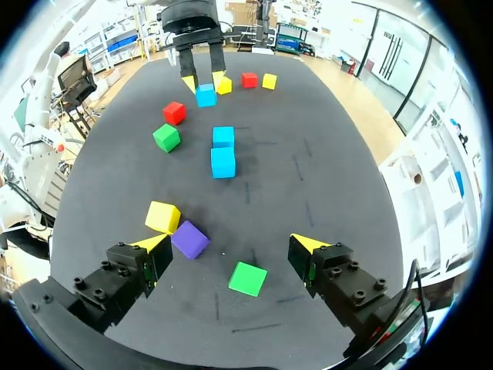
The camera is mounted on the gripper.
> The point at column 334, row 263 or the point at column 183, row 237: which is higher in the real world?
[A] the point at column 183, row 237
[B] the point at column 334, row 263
[B]
